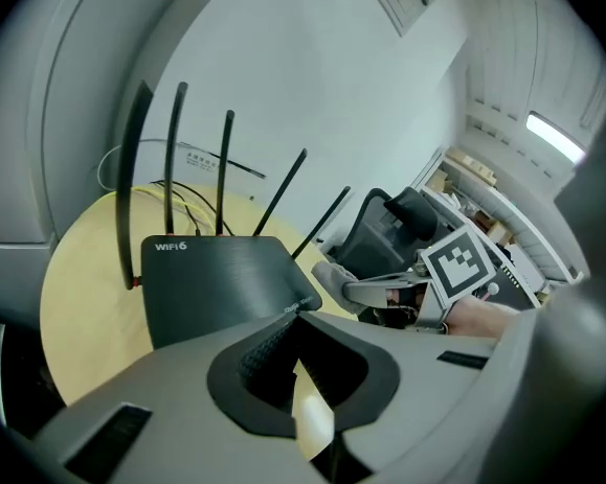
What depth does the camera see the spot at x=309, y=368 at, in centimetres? 9.4 centimetres.
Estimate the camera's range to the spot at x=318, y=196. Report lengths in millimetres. 724 millimetres.
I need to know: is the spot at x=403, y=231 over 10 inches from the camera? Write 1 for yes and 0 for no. 1
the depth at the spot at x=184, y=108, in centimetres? 26.1 centimetres.
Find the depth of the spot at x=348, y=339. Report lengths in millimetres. 69 millimetres.
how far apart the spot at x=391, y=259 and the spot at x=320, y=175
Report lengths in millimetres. 643 millimetres.
